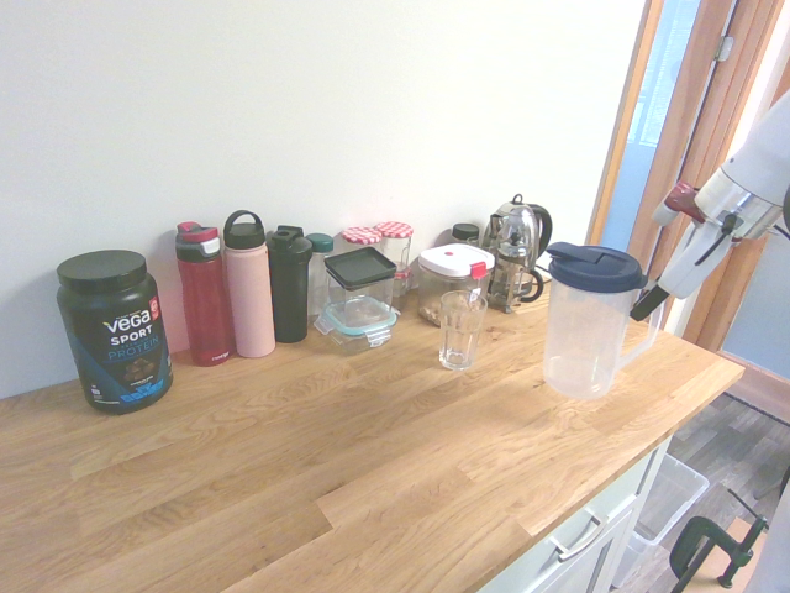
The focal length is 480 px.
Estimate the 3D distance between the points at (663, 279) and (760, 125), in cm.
18.3
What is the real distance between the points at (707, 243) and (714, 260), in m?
0.018
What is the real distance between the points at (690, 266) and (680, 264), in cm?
0.9
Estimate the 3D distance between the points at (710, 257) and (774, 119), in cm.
14.8
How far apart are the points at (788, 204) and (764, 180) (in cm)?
2.7
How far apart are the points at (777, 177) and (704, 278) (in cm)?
14.6
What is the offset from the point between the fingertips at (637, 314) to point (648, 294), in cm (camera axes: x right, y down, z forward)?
-0.5, -2.8, -3.9
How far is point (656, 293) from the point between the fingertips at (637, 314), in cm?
5.5
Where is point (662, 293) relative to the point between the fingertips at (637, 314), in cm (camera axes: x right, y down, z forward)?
0.6, -2.9, -5.2
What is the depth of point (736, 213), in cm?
52.3
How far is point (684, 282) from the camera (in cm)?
53.1
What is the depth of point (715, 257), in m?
0.509
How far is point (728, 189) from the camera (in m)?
0.525
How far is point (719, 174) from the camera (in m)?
0.540
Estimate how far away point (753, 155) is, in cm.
41.9
